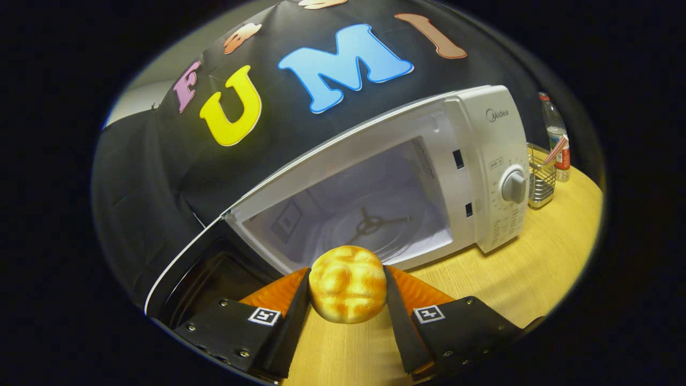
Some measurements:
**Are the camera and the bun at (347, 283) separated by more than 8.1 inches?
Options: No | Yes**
No

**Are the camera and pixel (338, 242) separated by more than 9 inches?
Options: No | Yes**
Yes

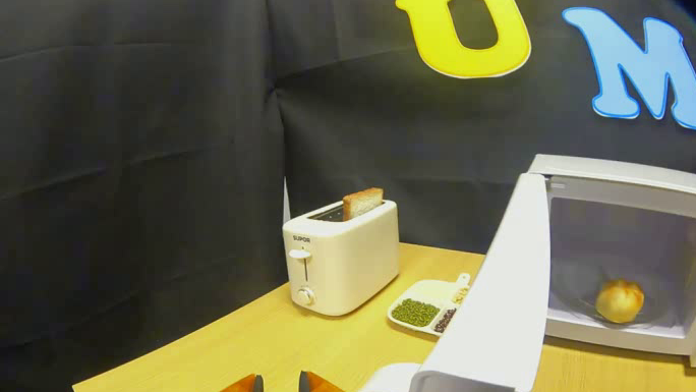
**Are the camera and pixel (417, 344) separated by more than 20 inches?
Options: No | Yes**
No

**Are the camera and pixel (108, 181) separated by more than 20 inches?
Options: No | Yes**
Yes

